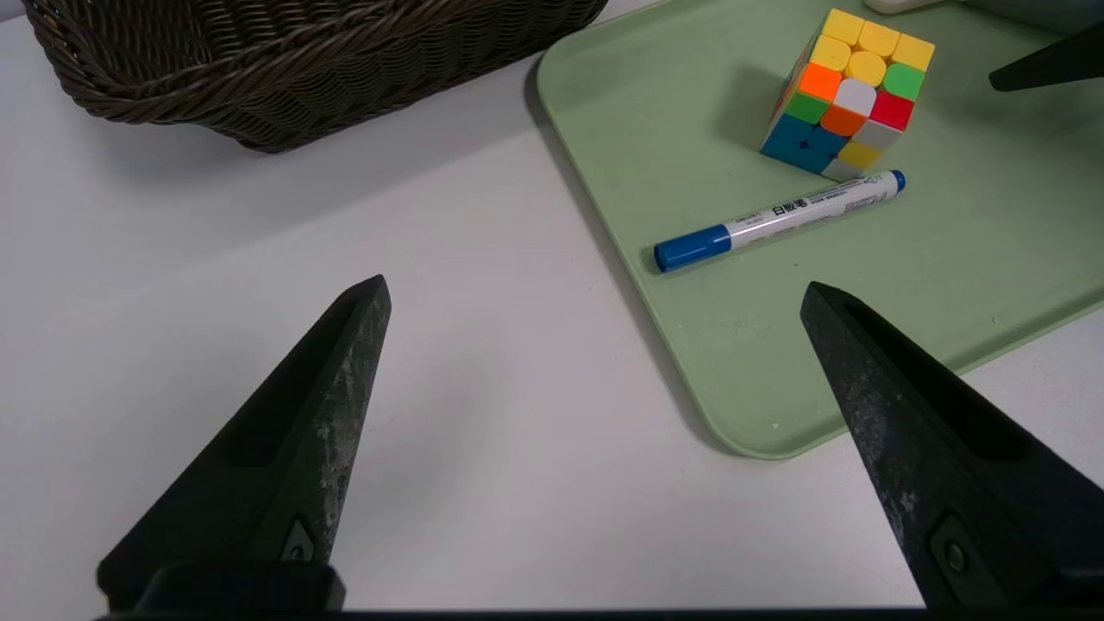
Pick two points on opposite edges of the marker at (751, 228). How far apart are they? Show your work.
Physical size ≈ 14.6 cm
Opposite edges: (655, 260), (904, 178)
Size in the image = √((904 − 655)² + (260 − 178)²) = 262 px
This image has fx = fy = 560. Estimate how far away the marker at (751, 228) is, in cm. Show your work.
Distance from the camera = focal length × physical size / size in the image = 560 × 14.6 / 262 = 31.2 cm
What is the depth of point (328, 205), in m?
0.320
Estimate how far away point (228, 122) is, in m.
0.266
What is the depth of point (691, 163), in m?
0.322
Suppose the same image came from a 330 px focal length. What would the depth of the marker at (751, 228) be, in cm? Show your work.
Distance from the camera = focal length × physical size / size in the image = 330 × 14.6 / 262 = 18.4 cm
